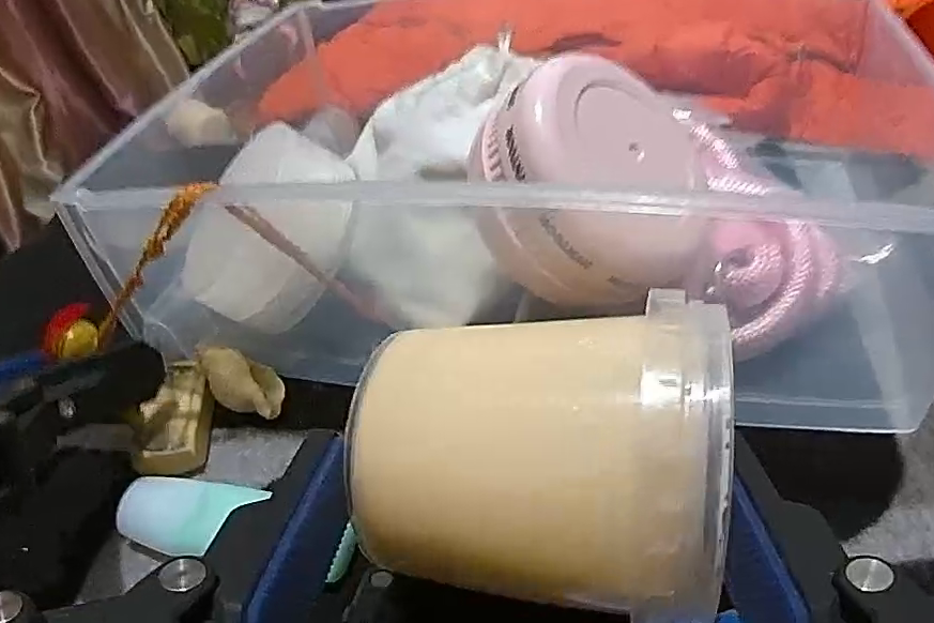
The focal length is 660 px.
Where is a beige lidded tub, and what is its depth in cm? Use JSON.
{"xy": [531, 444], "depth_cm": 10.6}
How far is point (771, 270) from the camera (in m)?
0.127
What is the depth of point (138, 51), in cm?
160.1
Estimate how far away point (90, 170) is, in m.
0.174
